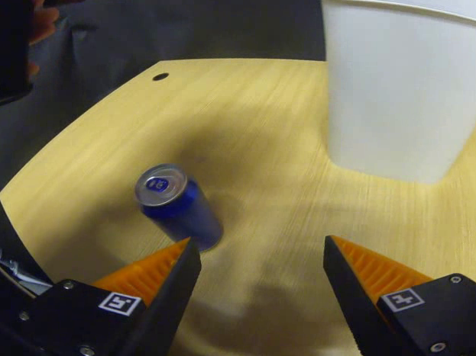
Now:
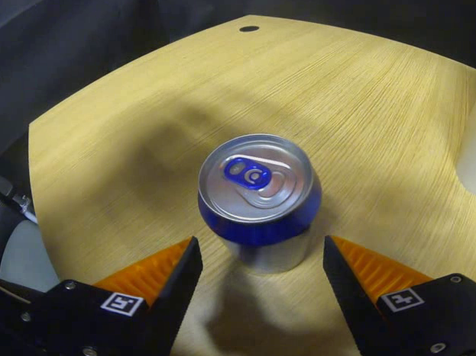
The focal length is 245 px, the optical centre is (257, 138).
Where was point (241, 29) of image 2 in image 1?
[154, 78]
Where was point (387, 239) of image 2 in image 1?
[292, 213]
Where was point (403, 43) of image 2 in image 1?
[289, 58]
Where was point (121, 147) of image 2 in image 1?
[86, 196]
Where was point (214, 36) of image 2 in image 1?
[133, 89]
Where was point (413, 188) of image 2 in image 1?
[305, 173]
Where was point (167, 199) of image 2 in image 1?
[132, 223]
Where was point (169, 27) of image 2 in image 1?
[93, 84]
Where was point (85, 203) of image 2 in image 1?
[73, 243]
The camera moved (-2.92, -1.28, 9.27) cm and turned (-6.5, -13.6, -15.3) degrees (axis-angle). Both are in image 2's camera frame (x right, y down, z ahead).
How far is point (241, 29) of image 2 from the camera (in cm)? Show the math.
Match in image 1: (154, 78)
Lens distortion: too large to triangulate
Estimated depth ≈ 52.1 cm
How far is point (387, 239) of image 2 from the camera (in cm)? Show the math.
Match in image 1: (292, 213)
Lens distortion: too large to triangulate
Estimated depth ≈ 16.5 cm
